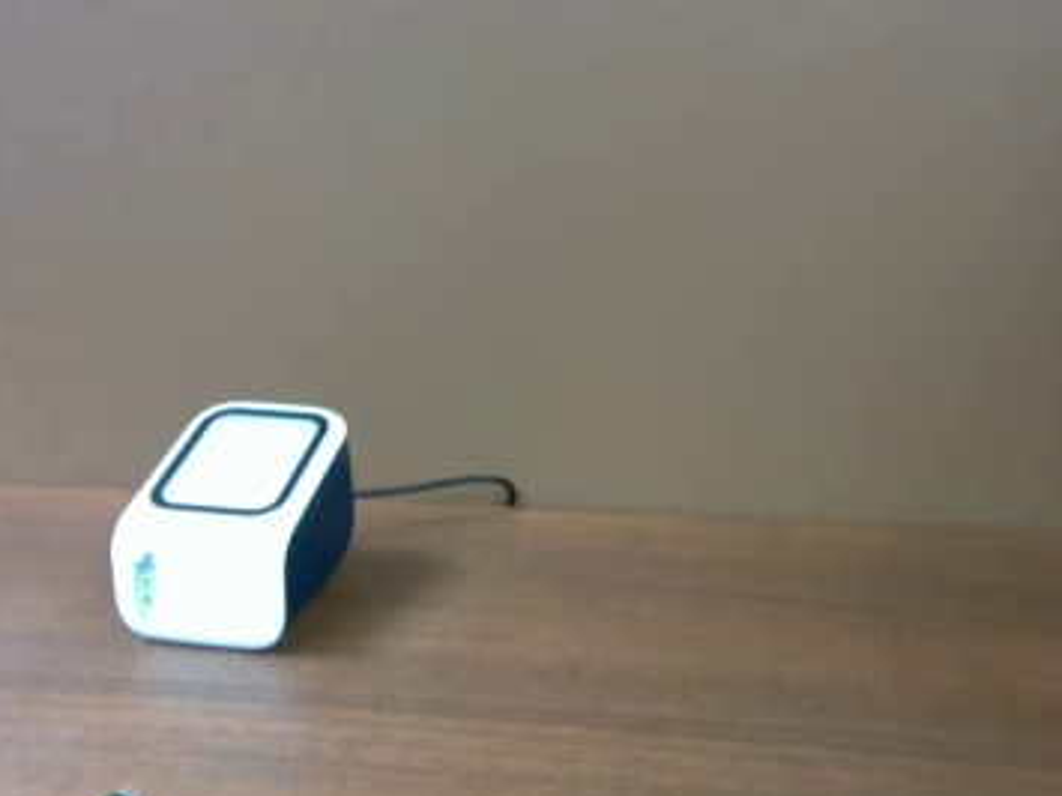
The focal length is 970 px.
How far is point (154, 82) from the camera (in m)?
0.541
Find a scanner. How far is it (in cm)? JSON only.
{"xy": [237, 525], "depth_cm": 46.0}
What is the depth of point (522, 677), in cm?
45.9
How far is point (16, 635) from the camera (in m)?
0.480
